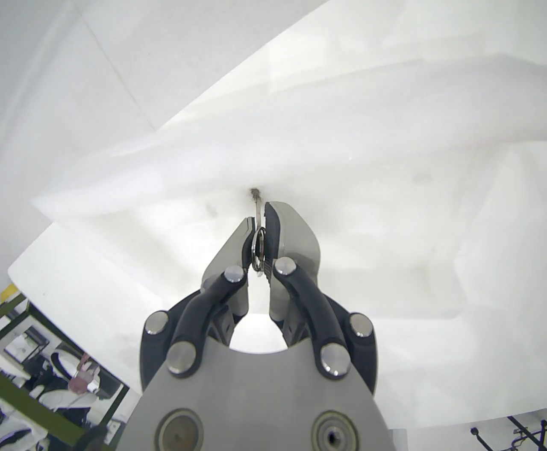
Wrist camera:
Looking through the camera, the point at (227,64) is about 64.3 cm away.
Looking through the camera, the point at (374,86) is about 11.6 cm away.
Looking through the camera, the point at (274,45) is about 12.5 cm away.
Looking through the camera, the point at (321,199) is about 16.2 cm away.
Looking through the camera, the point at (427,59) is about 10.3 cm away.
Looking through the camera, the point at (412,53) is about 10.4 cm away.
